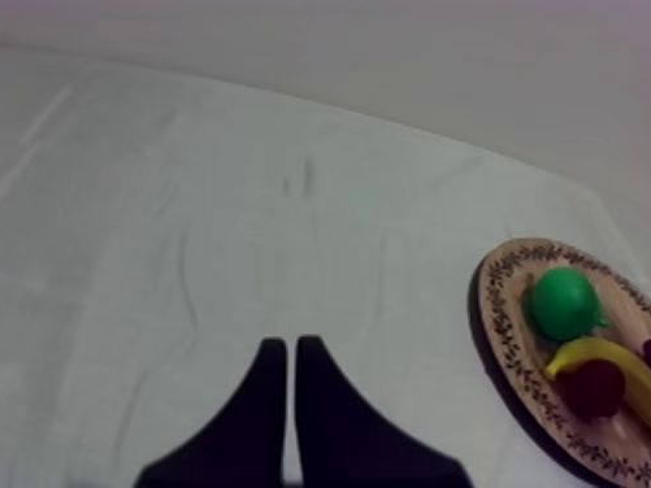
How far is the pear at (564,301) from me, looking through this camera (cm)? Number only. 41.0
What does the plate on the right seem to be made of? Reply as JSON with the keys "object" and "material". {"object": "plate", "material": "wood"}
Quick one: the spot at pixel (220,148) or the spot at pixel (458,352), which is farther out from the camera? spot at pixel (220,148)
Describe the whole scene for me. A gripper with two dark fingers points over a pale, mostly empty surface with faint streaks. On the right, partly out of view, is a tan plate with a dark leafy border. It holds a green fruit-like item, a yellow banana and dark red round items.
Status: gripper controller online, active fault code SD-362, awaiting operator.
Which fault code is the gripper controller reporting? Fault code SD-362
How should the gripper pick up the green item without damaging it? Close the fingers gently around its rounded sides and lift it slowly so it isn't squeezed or knocked into its neighbours.
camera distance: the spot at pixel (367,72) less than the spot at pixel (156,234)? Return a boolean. false
